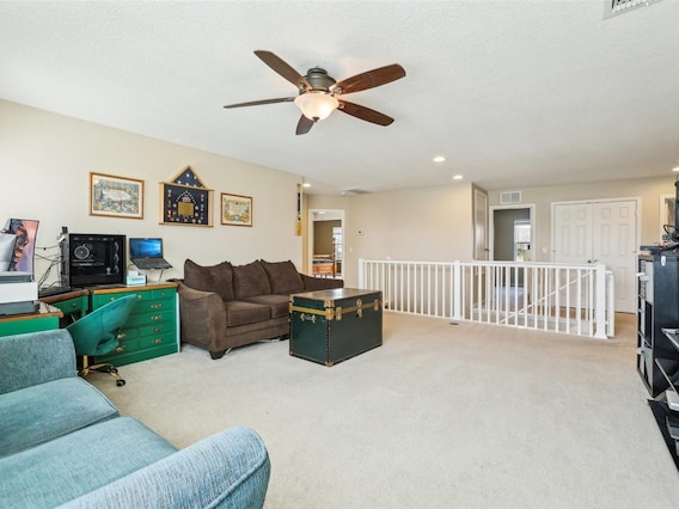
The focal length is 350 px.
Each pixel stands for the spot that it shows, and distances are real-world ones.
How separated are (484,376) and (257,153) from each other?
12.3 feet

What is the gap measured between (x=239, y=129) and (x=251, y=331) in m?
2.21

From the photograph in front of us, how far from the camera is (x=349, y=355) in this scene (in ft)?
11.6

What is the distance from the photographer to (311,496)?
5.21 ft

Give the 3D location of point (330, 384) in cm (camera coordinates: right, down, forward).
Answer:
(-8, 108, 289)

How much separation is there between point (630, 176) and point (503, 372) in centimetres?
513

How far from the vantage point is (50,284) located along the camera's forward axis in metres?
3.24

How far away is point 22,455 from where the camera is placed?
1.12 metres

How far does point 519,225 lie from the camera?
10.7 m

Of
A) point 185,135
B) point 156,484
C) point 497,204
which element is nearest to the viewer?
point 156,484

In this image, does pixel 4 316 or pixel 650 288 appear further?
pixel 650 288

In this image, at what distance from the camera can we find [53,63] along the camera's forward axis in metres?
2.38

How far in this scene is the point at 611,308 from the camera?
4.51 meters

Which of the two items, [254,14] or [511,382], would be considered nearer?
[254,14]

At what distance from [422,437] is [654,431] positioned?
1428 mm

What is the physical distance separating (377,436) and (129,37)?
287 cm

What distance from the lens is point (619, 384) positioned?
2.97 metres

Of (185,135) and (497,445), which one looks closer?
(497,445)

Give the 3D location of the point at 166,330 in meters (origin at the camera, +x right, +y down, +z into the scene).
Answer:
(-1.86, 0.81, 3.64)

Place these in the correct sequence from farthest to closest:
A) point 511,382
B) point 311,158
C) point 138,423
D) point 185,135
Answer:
point 311,158, point 185,135, point 511,382, point 138,423

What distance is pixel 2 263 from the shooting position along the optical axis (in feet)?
7.35

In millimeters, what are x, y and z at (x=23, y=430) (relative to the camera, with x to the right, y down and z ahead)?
(-1194, 665, 1259)

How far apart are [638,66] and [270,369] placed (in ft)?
12.1
